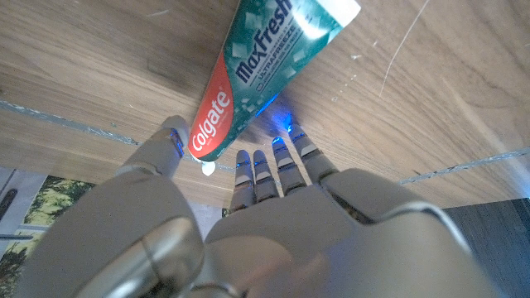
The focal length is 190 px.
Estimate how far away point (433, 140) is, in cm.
20.1
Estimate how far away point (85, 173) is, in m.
0.359
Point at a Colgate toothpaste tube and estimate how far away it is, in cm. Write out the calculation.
Pixel: (248, 70)
Edges: (228, 34), (283, 87)
Size in pixels = √((283 − 228)² + (87 − 34)²) = 76 px
Actual size ≈ 4.6 cm
Depth = focal length × actual size / size in pixels = 190 × 4.6 / 76 = 11.5 cm
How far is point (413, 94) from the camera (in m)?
0.150
